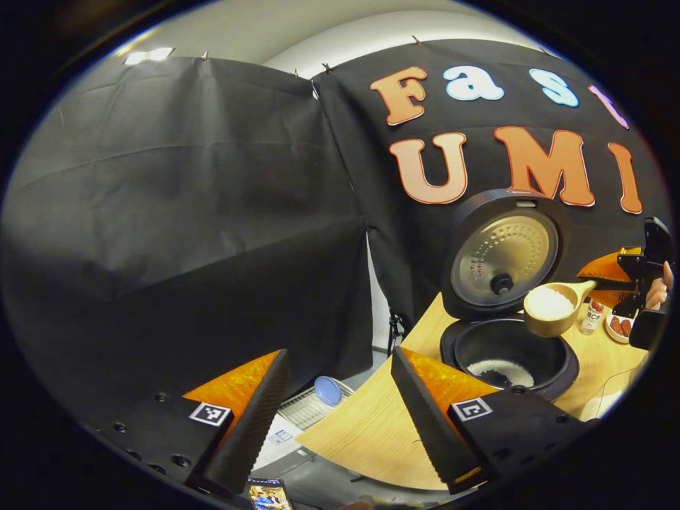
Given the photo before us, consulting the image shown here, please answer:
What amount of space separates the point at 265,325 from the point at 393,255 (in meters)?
0.687

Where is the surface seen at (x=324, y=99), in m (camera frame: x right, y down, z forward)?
(-0.074, -0.963, 0.960)

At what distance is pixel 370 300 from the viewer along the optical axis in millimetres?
1142

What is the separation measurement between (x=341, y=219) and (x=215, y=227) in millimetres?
514

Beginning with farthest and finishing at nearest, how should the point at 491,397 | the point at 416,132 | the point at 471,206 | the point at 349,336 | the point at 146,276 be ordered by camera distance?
1. the point at 349,336
2. the point at 416,132
3. the point at 146,276
4. the point at 471,206
5. the point at 491,397

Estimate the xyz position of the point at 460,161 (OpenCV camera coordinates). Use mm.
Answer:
(433, -380, 670)

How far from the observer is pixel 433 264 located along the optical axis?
937 millimetres

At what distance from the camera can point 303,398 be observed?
40.95 inches

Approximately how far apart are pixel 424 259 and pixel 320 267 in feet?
1.571

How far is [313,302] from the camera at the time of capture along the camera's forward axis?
0.832 metres

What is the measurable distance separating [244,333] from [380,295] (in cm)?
75.2

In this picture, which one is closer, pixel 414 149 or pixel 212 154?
pixel 212 154

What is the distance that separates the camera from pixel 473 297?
33.6 cm

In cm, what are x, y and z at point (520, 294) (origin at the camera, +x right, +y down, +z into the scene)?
(32.3, 7.7, 30.3)

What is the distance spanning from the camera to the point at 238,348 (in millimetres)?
592

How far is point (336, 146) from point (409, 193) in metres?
0.453

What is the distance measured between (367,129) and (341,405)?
1170 millimetres

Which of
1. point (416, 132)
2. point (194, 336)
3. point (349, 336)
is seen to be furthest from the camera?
point (349, 336)

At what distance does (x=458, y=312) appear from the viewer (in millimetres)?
350

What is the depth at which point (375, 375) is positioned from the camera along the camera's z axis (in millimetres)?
444

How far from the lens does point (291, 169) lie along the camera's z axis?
0.747 metres

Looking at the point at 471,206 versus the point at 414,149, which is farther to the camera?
the point at 414,149
